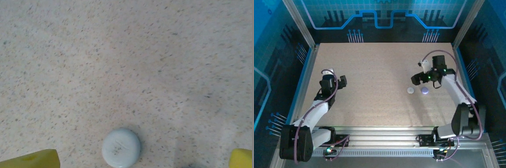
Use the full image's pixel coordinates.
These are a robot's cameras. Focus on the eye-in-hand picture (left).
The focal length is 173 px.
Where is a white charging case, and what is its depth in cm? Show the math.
Location: (121, 148)
Opposite edges: (102, 148), (140, 148)
Size in pixels = 140 − 102 = 38 px
True size ≈ 4.9 cm
Depth = focal length × true size ÷ size in pixels = 173 × 4.9 ÷ 38 = 22.3 cm
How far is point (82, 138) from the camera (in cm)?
24.0
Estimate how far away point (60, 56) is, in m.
0.271
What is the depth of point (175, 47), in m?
0.248
